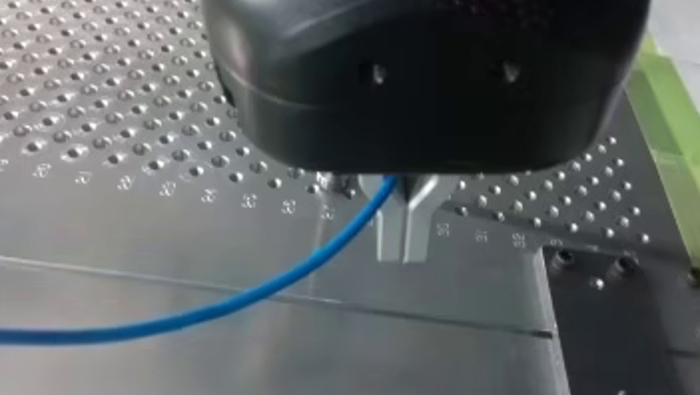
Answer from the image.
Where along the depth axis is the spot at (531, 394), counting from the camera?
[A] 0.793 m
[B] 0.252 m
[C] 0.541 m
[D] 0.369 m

B

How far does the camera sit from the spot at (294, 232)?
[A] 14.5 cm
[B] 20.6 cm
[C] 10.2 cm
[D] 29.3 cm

D

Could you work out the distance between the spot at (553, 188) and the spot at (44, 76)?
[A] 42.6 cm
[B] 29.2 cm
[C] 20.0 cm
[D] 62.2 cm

B

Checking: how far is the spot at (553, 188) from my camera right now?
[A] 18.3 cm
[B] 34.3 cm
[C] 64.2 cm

B

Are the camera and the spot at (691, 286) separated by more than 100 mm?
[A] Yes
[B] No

A

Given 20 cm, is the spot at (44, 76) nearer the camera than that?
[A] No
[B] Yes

A

